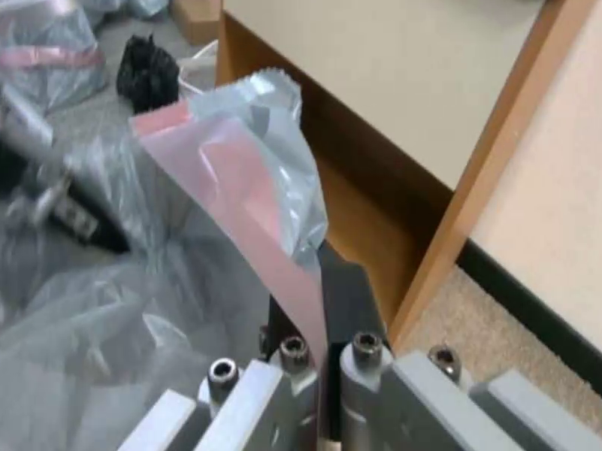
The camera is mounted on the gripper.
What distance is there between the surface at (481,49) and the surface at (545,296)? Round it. My estimate is 48 centimetres.
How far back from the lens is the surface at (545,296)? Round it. It's 67 centimetres away.
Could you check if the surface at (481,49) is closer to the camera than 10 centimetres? No
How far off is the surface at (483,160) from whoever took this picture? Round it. Close to 37 centimetres.
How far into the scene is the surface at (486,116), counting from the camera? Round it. 35 centimetres.
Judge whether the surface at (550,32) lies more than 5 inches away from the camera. Yes
